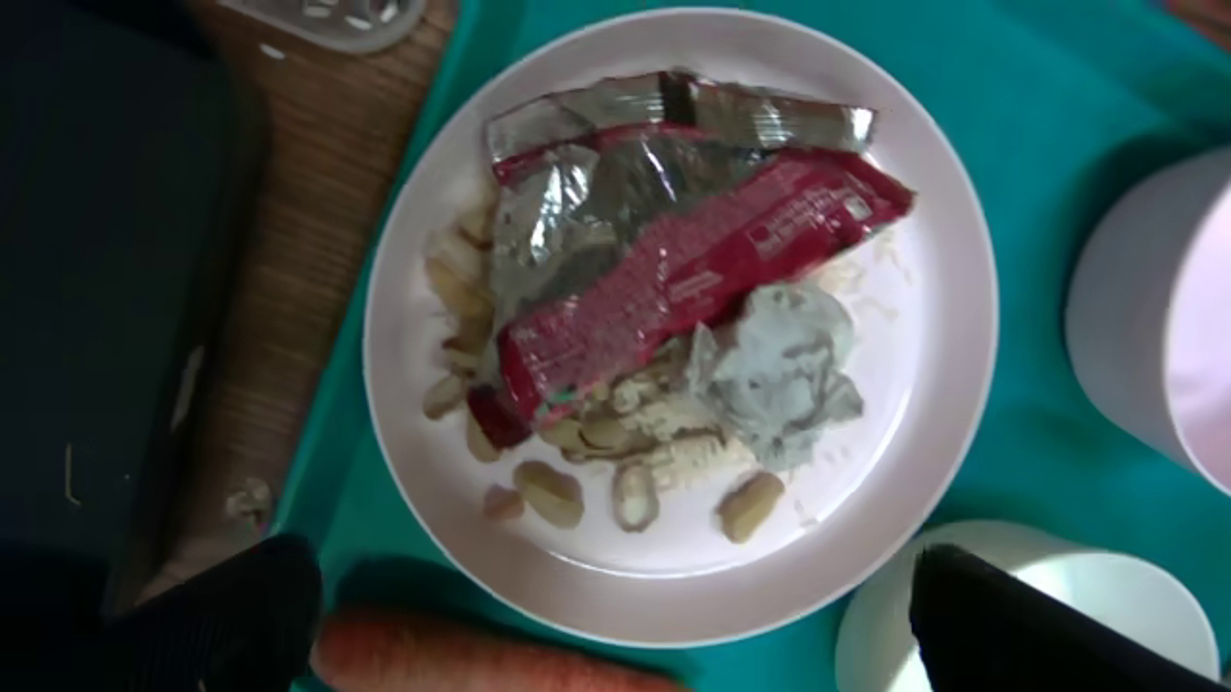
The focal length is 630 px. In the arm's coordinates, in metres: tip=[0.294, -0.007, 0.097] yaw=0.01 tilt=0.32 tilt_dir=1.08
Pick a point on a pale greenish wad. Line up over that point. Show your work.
Pale greenish wad: pixel (778, 375)
Spot straight below the gripper: (566, 413)
Gap right in the picture ≈ 0.044 m
Gap up in the picture ≈ 0.019 m
Picture right, in the arm's axes = (cos(yaw), sin(yaw)) = (cos(0.01), sin(0.01)) = (1.000, 0.010)
Picture up, in the arm's axes = (-sin(yaw), cos(yaw)) = (-0.010, 1.000)
Move = gap right · picture right + gap up · picture up = 0.044 · (1.000, 0.010) + 0.019 · (-0.010, 1.000) = (0.044, 0.019) m
Goal = tip + move = (0.294, -0.007) + (0.044, 0.019) = (0.338, 0.012) m
Distance to move = √(0.044² + 0.019²) = 0.048 m
Already lined up (within 0.02 m)? 0.048 ≥ 0.02, so no
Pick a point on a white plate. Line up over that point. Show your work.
White plate: pixel (924, 402)
Spot straight below the gripper: (566, 413)
Gap right in the picture ≈ 0.118 m
Gap up in the picture ≈ -0.003 m
Picture right, in the arm's axes = (cos(yaw), sin(yaw)) = (cos(0.01), sin(0.01)) = (1.000, 0.010)
Picture up, in the arm's axes = (-sin(yaw), cos(yaw)) = (-0.010, 1.000)
Move = gap right · picture right + gap up · picture up = 0.118 · (1.000, 0.010) + (-0.003) · (-0.010, 1.000) = (0.118, -0.002) m
Goal = tip + move = (0.294, -0.007) + (0.118, -0.002) = (0.412, -0.009) m
Distance to move = √(0.118² + (-0.002)²) = 0.118 m
Already lined up (within 0.02 m)? 0.118 ≥ 0.02, so no
